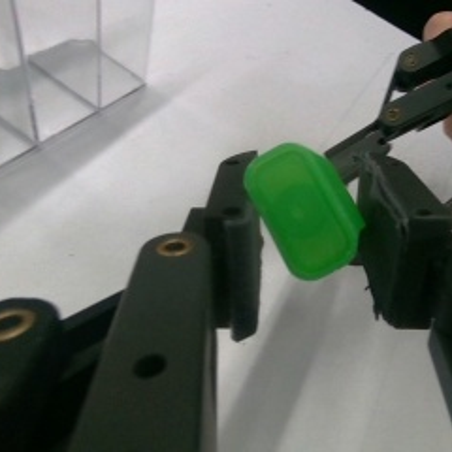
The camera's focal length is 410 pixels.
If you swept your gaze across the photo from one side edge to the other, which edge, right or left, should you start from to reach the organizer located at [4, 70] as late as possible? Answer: right
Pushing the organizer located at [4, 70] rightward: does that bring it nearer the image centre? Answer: yes
